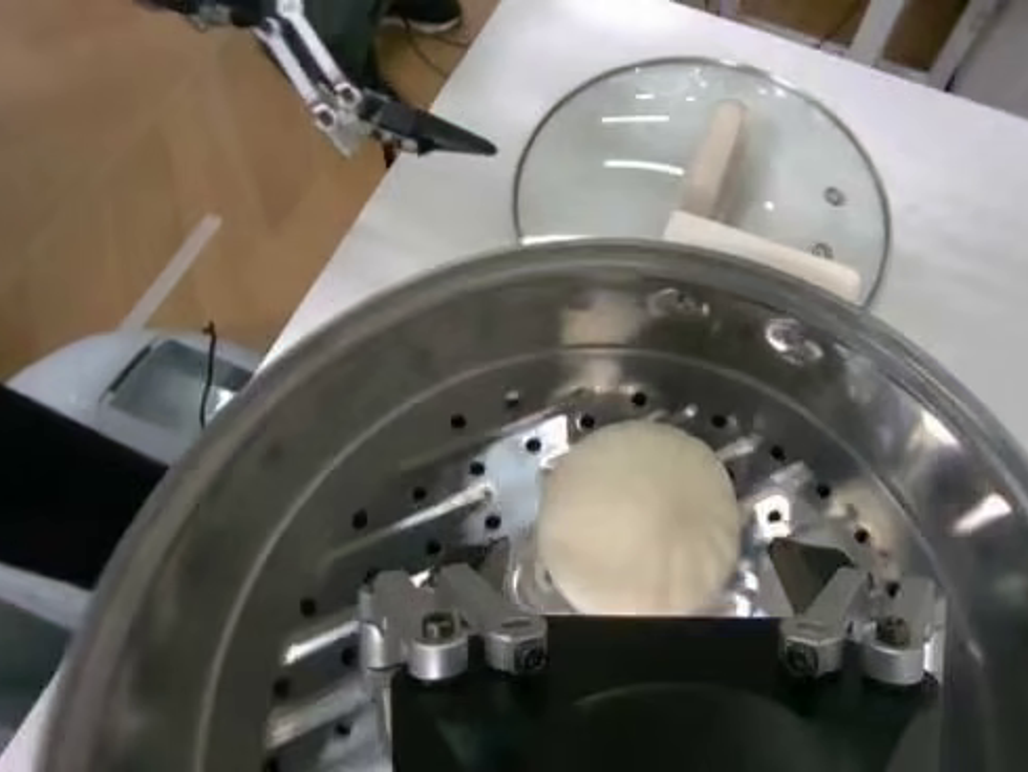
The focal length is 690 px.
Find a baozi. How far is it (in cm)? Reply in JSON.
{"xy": [636, 515], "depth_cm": 23.3}
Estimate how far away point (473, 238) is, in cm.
50.2
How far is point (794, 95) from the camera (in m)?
0.563
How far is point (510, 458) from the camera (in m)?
0.285
